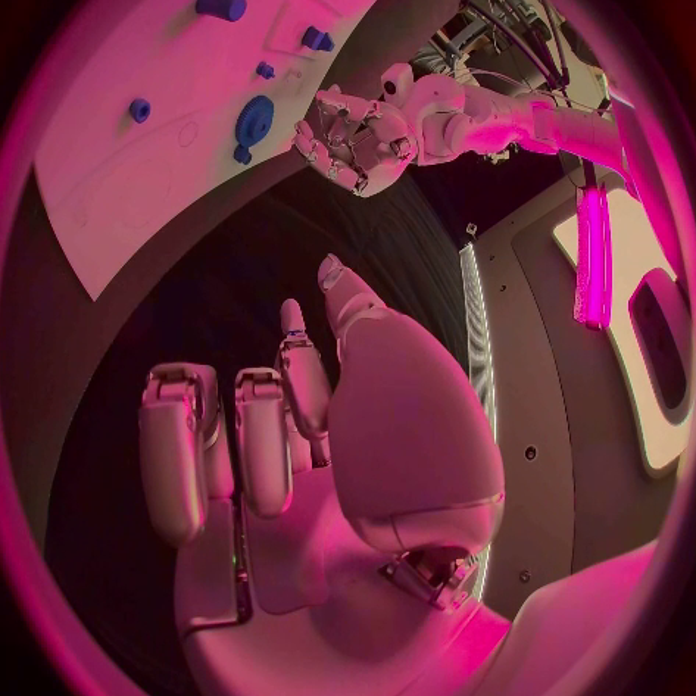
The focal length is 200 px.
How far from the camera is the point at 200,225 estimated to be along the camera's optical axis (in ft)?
0.817

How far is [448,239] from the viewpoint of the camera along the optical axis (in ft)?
8.239

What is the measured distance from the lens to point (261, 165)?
1.014 ft

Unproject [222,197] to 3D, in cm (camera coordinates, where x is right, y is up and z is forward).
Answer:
(-21.5, 21.0, 26.4)

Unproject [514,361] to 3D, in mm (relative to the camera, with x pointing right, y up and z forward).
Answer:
(1522, -94, 1442)

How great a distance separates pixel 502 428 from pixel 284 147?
1.917 metres

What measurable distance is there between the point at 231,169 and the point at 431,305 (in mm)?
1514

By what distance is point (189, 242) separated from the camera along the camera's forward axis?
0.242 metres

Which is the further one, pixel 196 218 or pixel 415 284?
pixel 415 284

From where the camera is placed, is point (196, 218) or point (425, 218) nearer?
point (196, 218)

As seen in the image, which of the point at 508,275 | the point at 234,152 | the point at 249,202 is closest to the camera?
the point at 234,152

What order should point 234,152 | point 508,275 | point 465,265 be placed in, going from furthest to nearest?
point 465,265, point 508,275, point 234,152

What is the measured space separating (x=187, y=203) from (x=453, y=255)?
3036 millimetres

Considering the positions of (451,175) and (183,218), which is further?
(451,175)

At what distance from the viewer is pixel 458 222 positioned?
2453 millimetres

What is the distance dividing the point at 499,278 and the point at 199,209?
8.856 ft

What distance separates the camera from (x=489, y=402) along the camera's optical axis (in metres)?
1.499

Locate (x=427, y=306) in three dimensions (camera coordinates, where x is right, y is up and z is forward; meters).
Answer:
(0.594, 0.246, 1.401)

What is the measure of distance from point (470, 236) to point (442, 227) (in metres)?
0.544

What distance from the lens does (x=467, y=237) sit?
2.546 m

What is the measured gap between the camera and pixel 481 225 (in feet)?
7.820

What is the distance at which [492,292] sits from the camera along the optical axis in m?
1.958

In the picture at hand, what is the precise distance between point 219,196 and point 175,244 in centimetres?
10.0
